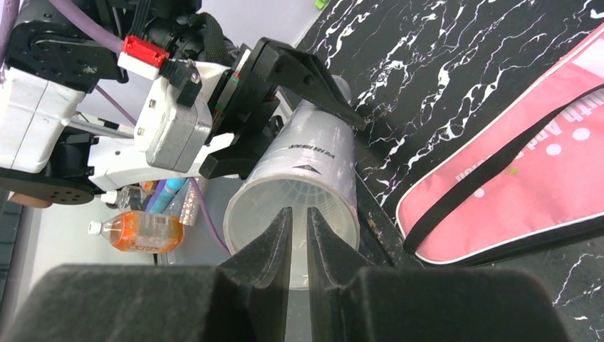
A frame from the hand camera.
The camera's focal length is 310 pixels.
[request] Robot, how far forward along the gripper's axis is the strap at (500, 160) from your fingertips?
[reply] ~13.8 centimeters
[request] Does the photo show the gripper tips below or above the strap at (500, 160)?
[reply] below
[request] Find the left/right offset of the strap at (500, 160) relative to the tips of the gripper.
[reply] 20.9 centimeters right
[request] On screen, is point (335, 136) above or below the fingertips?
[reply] above
